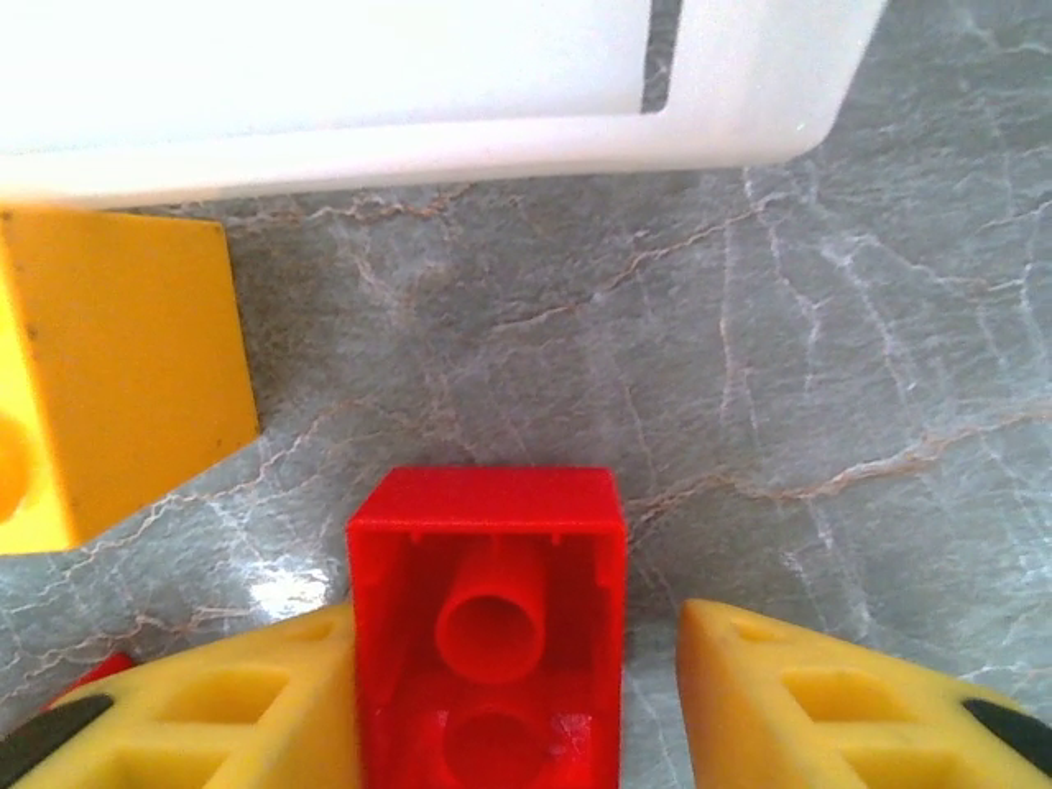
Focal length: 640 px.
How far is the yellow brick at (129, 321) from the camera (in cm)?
6.9
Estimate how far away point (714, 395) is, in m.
0.09
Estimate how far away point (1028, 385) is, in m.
0.09
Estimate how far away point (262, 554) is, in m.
0.10
